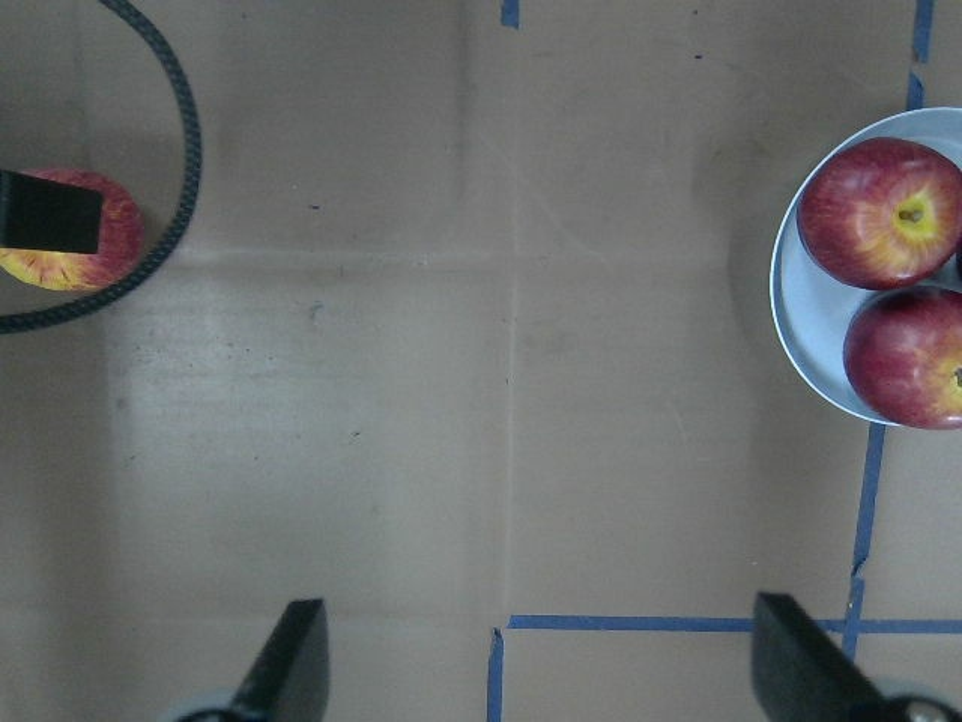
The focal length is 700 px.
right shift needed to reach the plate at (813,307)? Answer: yes
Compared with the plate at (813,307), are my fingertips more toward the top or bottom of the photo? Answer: The fingertips are nearer the bottom of the photo than the plate at (813,307).
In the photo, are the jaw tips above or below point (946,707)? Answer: The jaw tips appear above point (946,707) in the photo.
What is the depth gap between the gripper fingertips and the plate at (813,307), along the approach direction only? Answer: It's 0.256m.
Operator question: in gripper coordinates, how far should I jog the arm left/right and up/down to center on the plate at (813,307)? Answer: Move 0.178m to the right and 0.064m up.
